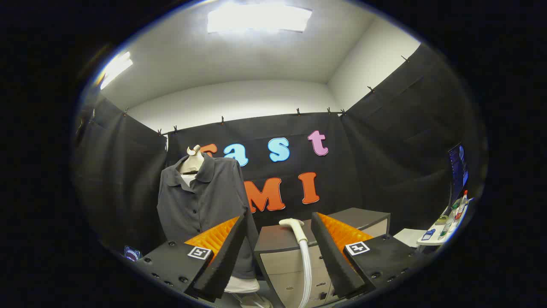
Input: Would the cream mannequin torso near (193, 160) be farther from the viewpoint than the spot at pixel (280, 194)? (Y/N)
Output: N
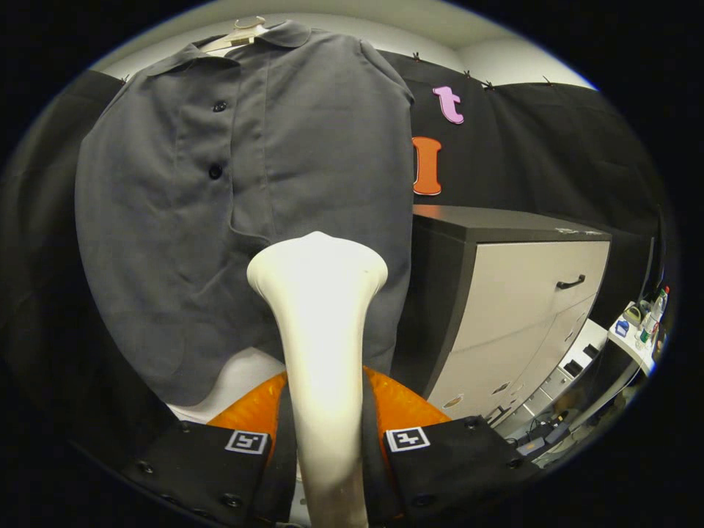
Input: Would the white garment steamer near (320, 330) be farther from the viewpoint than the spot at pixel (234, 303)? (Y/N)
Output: N
